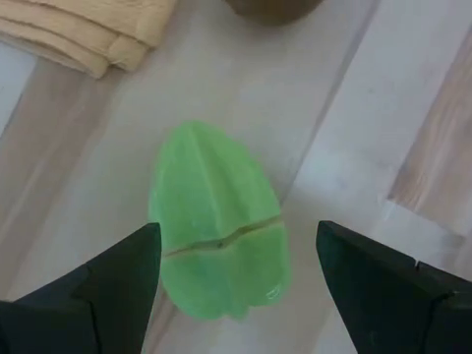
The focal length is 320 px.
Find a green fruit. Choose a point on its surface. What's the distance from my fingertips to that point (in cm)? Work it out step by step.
Where the fingertips would meet: pixel (240, 234), depth ≈ 10.9 cm
Green fruit: pixel (218, 236), depth ≈ 11.0 cm
Ahead = object depth - fingertip depth = 11.0 - 10.9 = 0.1 cm
Right of the fingertips ≈ -0.7 cm
Down from the fingertips ≈ 0.1 cm
Total distance = √(ahead² + right² + down²) = √(0.1² + (-0.7)² + 0.1²) = 0.7 cm
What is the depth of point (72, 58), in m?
0.138
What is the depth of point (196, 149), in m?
0.116
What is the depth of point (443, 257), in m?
0.151
